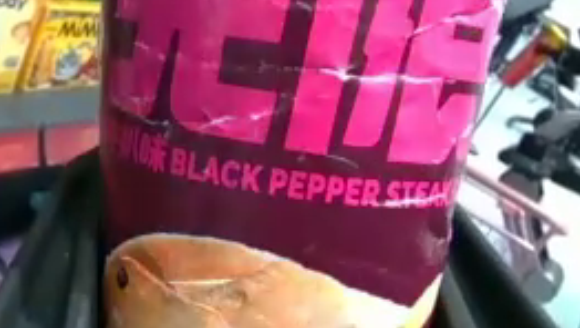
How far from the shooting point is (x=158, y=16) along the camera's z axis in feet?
0.264

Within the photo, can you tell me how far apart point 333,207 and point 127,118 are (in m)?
0.027

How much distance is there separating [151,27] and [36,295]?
0.037 m

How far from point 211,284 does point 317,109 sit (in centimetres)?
2.4

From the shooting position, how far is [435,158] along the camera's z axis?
0.087 m

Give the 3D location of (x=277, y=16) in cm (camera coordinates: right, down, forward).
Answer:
(-0.2, -1.5, 7.7)

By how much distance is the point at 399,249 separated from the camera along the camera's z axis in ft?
0.288

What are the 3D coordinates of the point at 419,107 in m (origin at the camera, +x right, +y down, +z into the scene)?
(0.014, -0.006, 0.083)

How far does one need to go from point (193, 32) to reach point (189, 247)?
0.025 metres

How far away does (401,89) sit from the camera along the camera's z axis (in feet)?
0.267

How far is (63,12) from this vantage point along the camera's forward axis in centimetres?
75.3

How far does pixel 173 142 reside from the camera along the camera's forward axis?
0.082m

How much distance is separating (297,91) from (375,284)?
25 mm

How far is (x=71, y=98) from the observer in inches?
31.27

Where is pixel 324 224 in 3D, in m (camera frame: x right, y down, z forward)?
(0.003, 0.007, 0.083)

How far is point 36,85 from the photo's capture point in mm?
771

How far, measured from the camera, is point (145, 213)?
0.280ft

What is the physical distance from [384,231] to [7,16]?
0.693m
